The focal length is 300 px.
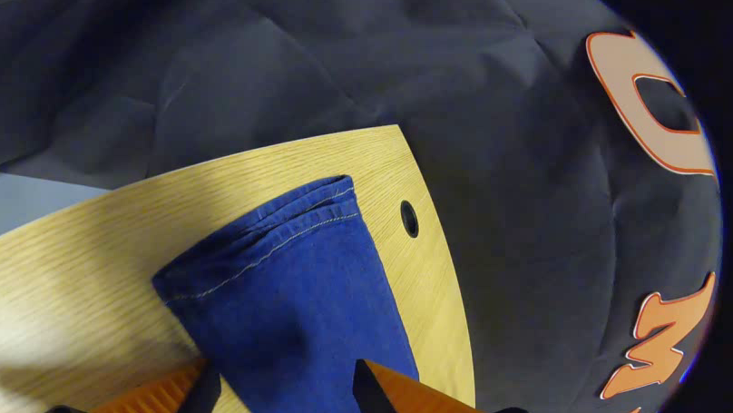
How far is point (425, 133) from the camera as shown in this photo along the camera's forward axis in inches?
21.14

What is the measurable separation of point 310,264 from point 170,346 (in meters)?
0.127

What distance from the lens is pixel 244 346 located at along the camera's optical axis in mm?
147

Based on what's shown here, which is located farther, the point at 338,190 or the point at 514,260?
the point at 514,260

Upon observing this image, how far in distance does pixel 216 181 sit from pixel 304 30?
1.388 feet

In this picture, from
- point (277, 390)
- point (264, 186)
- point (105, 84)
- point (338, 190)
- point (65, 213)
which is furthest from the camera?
point (105, 84)

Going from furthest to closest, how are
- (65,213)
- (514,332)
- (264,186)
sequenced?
(514,332) > (264,186) > (65,213)

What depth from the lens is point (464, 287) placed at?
1.965 ft

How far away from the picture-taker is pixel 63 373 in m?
0.055

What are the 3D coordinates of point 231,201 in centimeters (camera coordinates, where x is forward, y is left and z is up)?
(18.5, 9.2, 0.5)

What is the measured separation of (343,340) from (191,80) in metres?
0.580

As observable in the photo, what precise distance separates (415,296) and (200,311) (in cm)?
32.3

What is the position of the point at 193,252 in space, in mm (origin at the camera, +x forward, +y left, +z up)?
(146, 100, -30)

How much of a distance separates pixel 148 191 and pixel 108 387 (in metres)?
0.131

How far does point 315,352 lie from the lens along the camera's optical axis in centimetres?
19.3

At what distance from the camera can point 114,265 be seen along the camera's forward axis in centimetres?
10.4

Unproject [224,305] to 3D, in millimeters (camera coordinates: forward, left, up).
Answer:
(147, 82, -66)

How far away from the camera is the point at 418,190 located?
20.97 inches

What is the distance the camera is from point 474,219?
0.544 m

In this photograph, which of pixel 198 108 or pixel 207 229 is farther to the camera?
pixel 198 108

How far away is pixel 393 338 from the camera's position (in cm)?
29.6

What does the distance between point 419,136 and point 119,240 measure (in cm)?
52.3

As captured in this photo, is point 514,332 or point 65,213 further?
point 514,332
